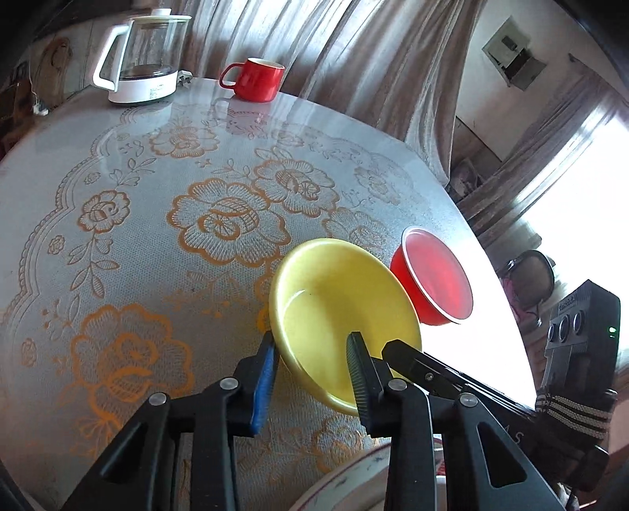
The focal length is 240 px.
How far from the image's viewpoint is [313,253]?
15.8 centimetres

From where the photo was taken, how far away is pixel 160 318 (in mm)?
138

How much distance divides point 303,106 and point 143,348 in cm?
55.1

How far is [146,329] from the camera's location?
130 mm

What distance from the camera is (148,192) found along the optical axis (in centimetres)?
18.2

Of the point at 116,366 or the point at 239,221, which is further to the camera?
the point at 239,221

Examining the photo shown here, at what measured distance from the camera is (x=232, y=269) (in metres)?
0.183

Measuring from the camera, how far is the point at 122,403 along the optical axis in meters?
0.098

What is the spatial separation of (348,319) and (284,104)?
469mm

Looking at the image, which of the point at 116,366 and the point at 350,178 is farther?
the point at 350,178

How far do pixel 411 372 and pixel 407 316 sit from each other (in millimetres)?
55

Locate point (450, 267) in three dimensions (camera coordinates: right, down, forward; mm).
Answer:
(161, -9, 248)

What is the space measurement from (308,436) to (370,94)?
1.668m

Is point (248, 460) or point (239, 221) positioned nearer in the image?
point (248, 460)

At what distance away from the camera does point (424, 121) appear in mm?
1288

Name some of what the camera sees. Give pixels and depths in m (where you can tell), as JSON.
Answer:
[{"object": "yellow bowl", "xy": [342, 311], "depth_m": 0.183}, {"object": "lace-patterned table", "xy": [157, 236]}, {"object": "red mug", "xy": [256, 78], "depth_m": 0.331}]

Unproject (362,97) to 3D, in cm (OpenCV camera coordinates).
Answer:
(31.6, -111.3, 119.5)

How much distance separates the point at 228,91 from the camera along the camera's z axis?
0.367 meters
